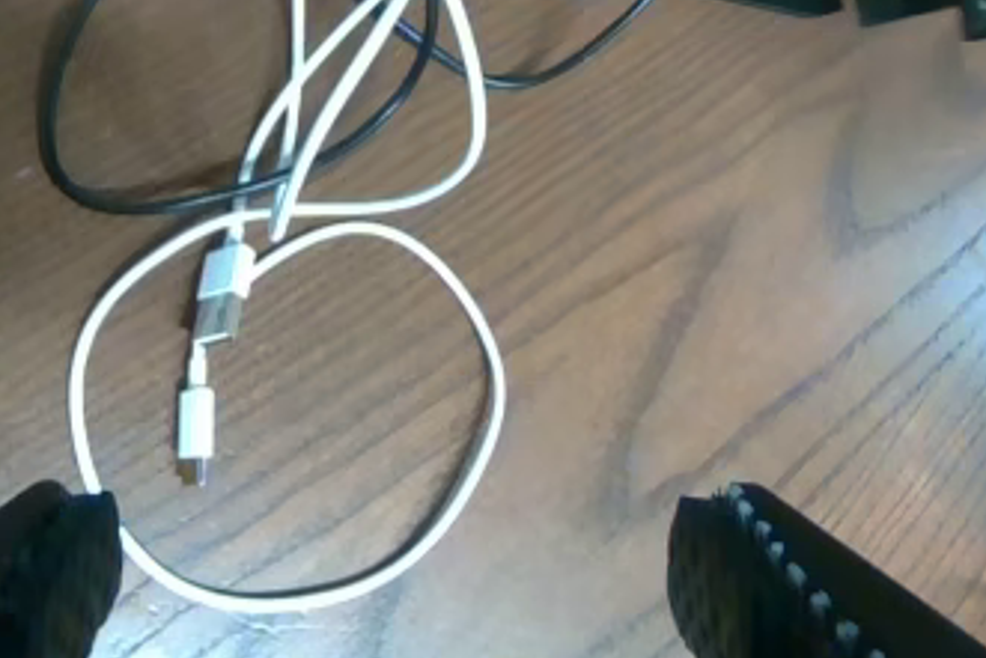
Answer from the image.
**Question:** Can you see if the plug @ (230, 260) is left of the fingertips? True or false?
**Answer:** True.

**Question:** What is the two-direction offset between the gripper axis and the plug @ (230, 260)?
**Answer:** You'd move 4.5 cm to the left and 5.7 cm down.

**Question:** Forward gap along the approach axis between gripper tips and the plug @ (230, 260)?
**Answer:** About 15.5 cm, forward only.

